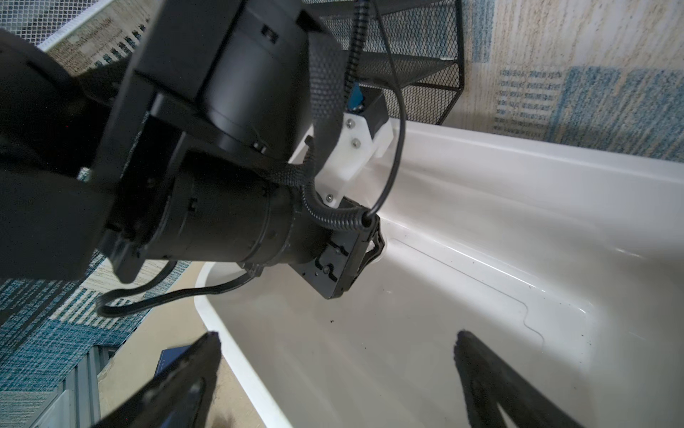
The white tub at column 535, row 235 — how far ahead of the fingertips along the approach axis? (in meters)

0.120 meters

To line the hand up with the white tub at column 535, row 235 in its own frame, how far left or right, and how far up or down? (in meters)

0.180 meters to the right, 0.028 meters down

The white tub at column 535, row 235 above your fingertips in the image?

yes

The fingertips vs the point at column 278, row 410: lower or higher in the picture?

higher

